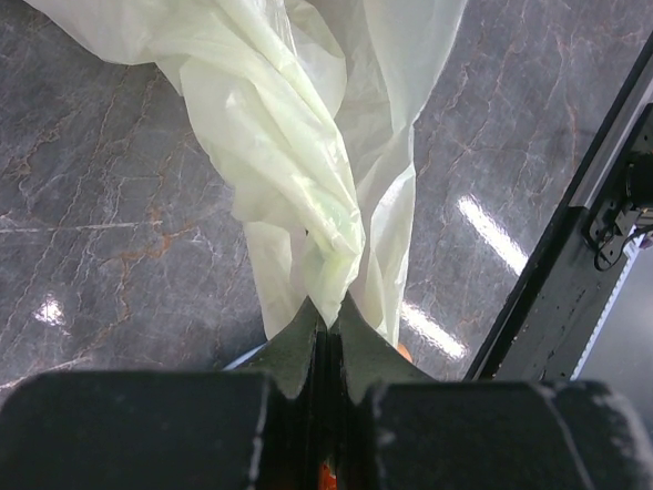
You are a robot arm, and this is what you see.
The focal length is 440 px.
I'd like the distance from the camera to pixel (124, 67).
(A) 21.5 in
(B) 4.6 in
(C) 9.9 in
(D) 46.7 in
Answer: (C)
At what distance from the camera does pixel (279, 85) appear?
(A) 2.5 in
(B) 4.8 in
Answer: (B)
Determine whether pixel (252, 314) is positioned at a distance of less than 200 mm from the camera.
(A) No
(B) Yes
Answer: (A)
